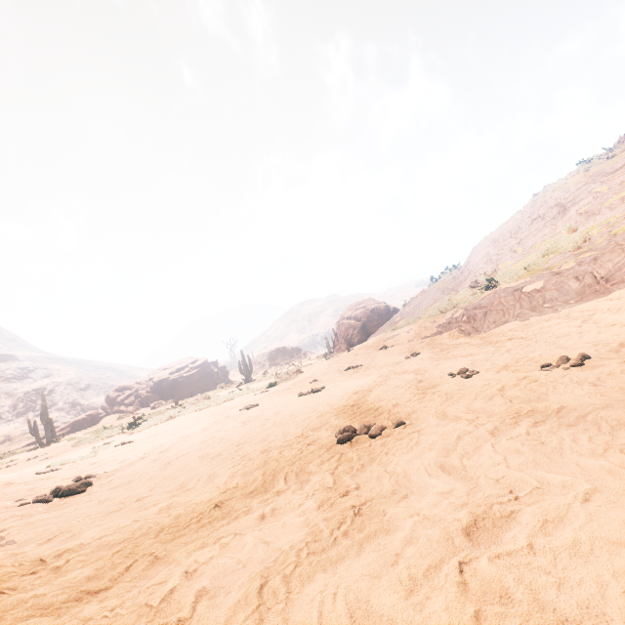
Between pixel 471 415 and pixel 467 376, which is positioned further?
pixel 467 376

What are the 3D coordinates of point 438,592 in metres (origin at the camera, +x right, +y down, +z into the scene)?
(0.47, 1.04, 1.16)

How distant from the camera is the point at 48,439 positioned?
22.9 metres

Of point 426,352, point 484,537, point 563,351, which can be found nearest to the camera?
point 484,537

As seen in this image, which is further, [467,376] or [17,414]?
[17,414]

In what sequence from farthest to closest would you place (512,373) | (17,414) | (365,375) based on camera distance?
(17,414) → (365,375) → (512,373)

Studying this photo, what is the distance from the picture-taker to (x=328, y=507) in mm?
2133

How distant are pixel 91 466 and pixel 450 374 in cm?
778

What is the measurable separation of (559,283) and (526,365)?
19.1ft

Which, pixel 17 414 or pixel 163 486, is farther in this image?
pixel 17 414

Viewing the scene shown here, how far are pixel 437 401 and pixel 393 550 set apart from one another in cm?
285

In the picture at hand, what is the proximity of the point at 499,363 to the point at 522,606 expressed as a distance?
4993 millimetres

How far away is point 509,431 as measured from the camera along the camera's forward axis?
264cm

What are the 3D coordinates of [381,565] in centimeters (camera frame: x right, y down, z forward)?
(31, 114, 140)

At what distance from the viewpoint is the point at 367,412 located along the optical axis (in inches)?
183

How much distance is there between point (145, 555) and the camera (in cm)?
197

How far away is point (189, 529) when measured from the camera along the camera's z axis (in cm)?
236

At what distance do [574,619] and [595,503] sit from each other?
2.56 feet

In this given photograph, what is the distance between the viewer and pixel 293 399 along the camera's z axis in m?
8.19

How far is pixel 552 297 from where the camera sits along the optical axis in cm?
868

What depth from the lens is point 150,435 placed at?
10.1 metres

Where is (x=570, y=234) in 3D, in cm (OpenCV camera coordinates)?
(898, -270, 1086)

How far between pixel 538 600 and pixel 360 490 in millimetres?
1371
